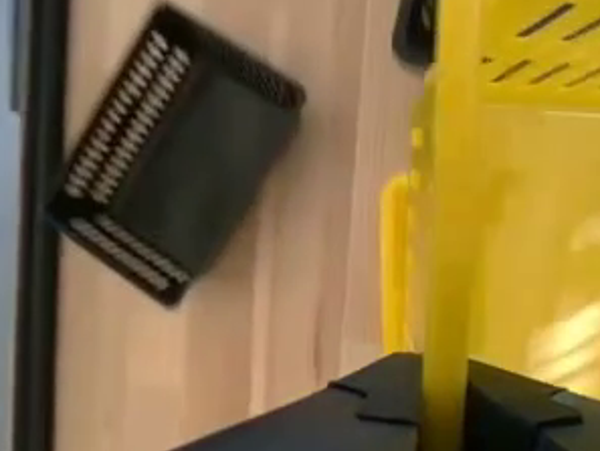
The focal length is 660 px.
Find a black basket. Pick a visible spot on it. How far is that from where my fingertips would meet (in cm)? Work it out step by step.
Where the fingertips would meet: at (425, 386), depth ≈ 11.0 cm
Black basket: at (190, 126), depth ≈ 45.3 cm
Ahead = object depth - fingertip depth = 45.3 - 11.0 = 34.3 cm
Right of the fingertips ≈ -13.1 cm
Down from the fingertips ≈ -12.0 cm
Distance = sqrt(ahead^2 + right^2 + down^2) = sqrt(34.3^2 + (-13.1)^2 + (-12.0)^2) = 38.6 cm
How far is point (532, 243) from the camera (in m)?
0.163
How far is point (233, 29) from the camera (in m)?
0.451
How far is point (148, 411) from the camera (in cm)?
45.9
